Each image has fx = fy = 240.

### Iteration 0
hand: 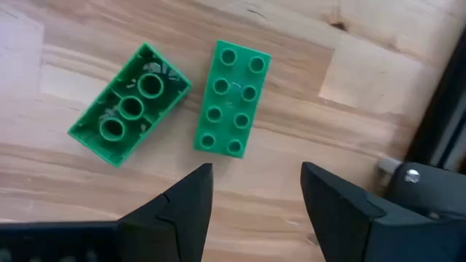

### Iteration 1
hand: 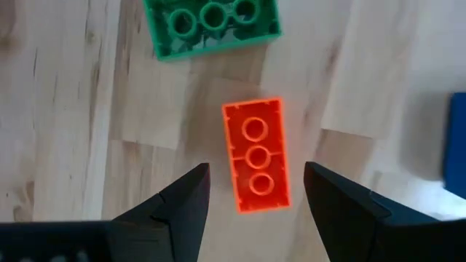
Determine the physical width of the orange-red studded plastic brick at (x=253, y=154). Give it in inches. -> Around 1.2 in.
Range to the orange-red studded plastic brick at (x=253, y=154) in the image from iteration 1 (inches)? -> Around 5.2 in.
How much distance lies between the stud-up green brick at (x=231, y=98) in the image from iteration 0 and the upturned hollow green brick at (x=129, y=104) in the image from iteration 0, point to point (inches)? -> Around 2.2 in.
